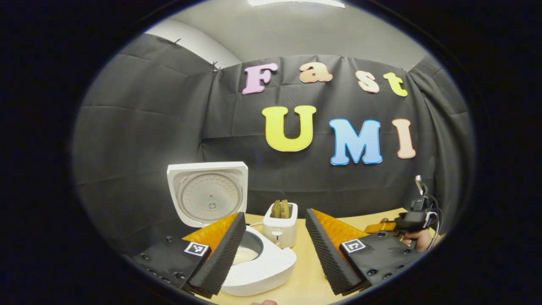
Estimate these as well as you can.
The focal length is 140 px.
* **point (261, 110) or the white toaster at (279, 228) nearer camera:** The white toaster at (279, 228)
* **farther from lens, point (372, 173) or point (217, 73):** Point (217, 73)
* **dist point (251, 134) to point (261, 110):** 0.214 meters
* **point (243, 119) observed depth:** 0.937 meters
